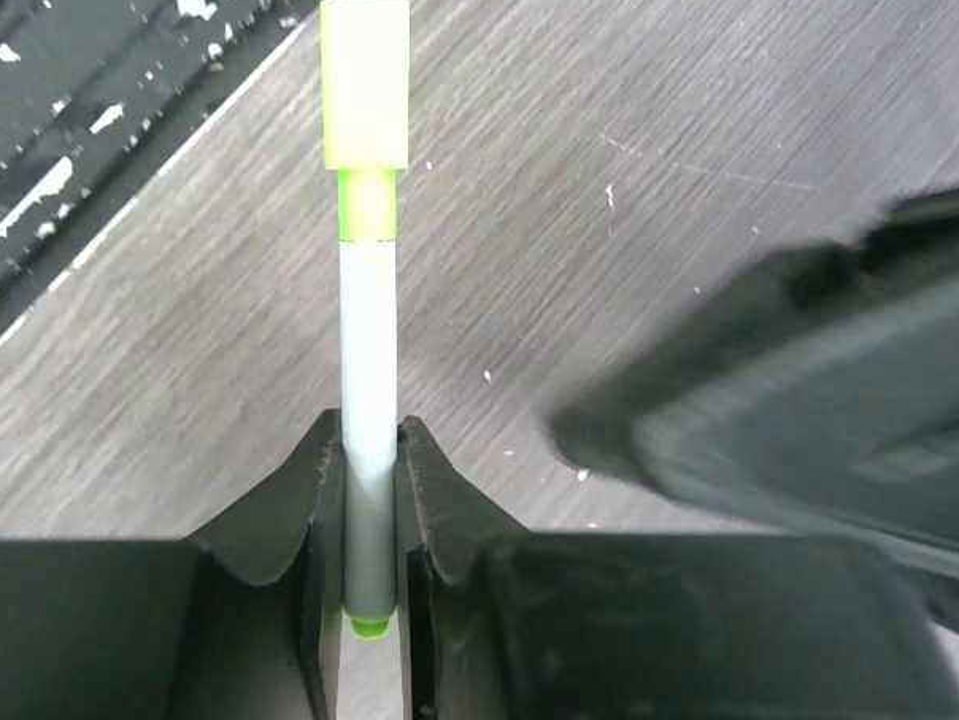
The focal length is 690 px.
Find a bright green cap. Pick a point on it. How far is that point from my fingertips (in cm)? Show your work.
Where the fingertips would meet: pixel (366, 430), depth ~ 14.9 cm
Bright green cap: pixel (362, 21), depth ~ 9.6 cm
Ahead = object depth - fingertip depth = 9.6 - 14.9 = -5.3 cm
Right of the fingertips ~ 0.0 cm
Down from the fingertips ~ -6.4 cm
Total distance = sqrt(ahead**2 + right**2 + down**2) = sqrt((-5.3)**2 + 0.0**2 + (-6.4)**2) = 8.3 cm
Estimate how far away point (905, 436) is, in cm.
10.2
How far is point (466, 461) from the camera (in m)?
0.257
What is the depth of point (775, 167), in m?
0.269
